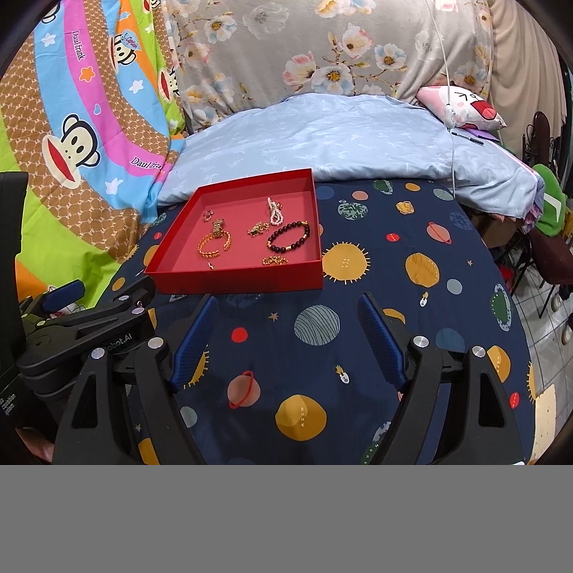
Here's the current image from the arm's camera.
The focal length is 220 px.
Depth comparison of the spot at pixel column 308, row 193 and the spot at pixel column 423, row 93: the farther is the spot at pixel column 423, row 93.
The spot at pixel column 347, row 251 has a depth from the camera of 30.2 cm.
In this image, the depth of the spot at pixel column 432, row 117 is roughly 75.6 cm.
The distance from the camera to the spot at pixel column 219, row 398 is 17.9 cm.
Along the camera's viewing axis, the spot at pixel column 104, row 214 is 40.2 cm out.
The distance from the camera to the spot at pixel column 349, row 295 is 25.0 cm.
